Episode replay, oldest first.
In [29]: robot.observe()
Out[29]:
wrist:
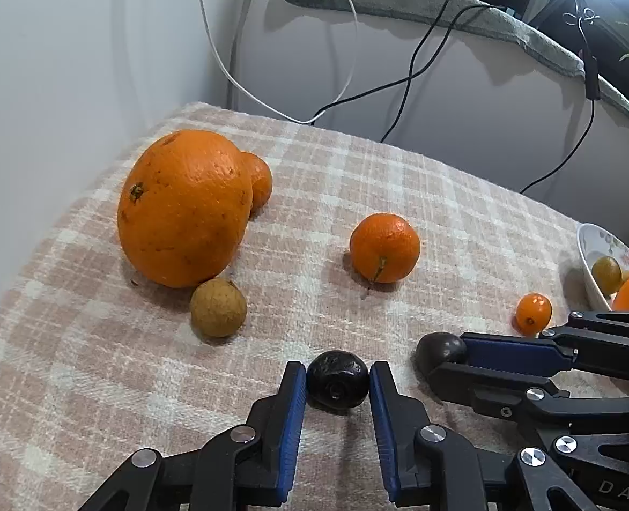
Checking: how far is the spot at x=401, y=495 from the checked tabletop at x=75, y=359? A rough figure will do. Roughly 0.14 m
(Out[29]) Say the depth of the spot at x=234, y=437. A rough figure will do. Roughly 0.08 m
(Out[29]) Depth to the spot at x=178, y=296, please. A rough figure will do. Roughly 0.15 m
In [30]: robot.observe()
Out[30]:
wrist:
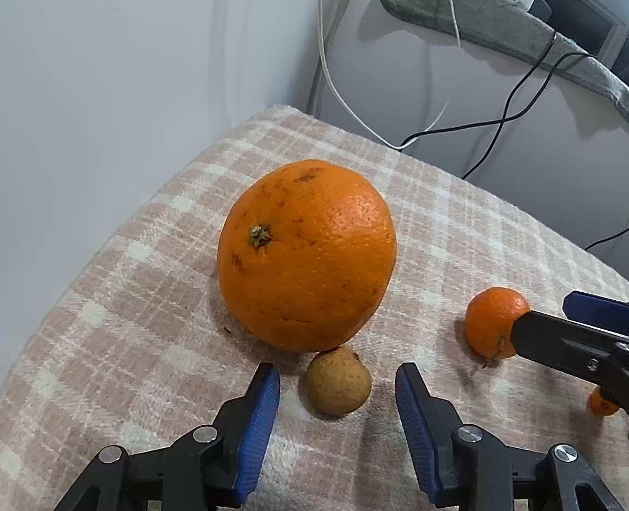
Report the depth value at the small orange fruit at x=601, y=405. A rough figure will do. Roughly 0.13 m
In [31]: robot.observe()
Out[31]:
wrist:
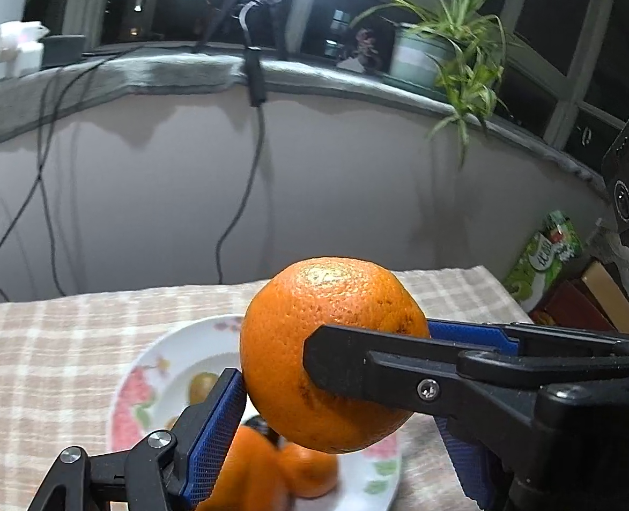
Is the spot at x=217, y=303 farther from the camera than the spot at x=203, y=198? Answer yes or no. No
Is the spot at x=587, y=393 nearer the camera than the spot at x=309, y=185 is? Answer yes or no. Yes
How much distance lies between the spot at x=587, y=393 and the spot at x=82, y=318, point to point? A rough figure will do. Roughly 0.32 m
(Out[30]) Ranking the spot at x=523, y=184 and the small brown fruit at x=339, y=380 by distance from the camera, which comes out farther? The spot at x=523, y=184
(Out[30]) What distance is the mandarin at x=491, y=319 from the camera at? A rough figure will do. Roughly 0.14 m
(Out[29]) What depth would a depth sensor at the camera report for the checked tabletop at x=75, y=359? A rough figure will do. Roughly 0.11 m
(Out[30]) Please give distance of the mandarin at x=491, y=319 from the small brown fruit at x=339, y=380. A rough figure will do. Roughly 0.08 m
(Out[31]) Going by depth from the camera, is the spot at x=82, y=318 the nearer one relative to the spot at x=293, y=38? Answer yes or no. Yes
